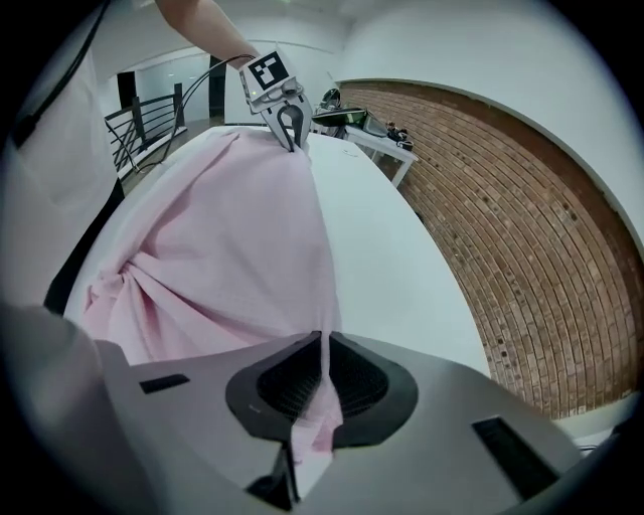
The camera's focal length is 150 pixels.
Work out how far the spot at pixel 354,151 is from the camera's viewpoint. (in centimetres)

Approx. 47.3 cm

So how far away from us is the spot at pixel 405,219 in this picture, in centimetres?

Approx. 26.1 cm

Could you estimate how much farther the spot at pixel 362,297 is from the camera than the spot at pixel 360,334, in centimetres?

Approx. 2.1 cm

